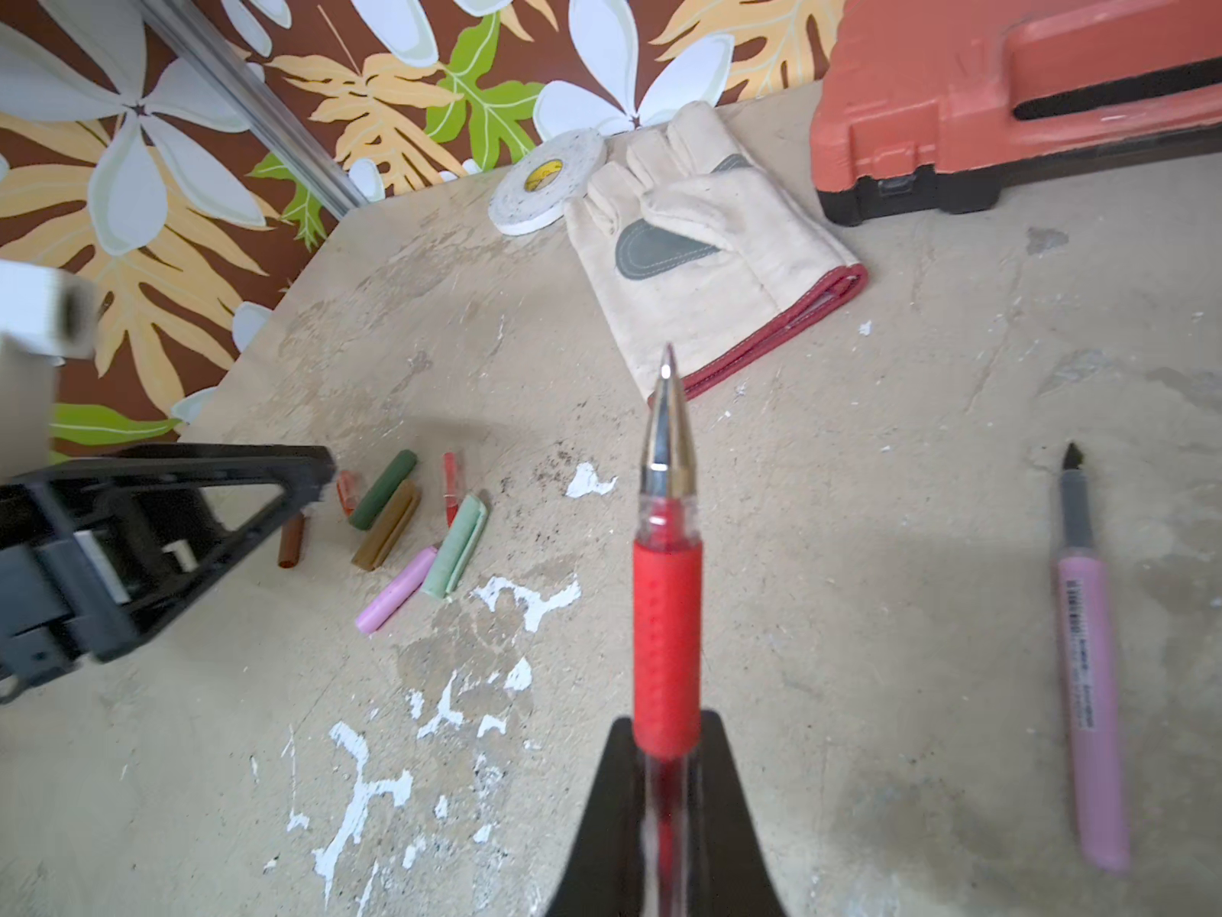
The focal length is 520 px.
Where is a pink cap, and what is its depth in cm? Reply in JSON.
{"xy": [371, 619], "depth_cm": 29.3}
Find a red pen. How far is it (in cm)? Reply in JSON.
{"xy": [666, 542], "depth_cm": 7.2}
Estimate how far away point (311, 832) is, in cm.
25.3
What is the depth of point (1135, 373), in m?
0.197
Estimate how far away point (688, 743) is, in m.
0.077
